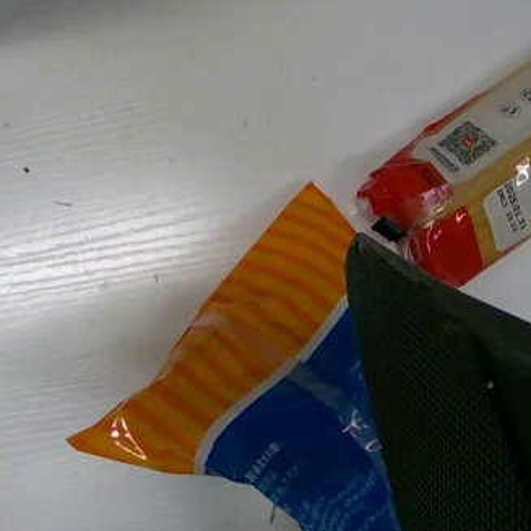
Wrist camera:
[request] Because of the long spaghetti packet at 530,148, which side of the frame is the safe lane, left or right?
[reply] left
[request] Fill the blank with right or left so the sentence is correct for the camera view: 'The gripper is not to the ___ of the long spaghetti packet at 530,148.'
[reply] right
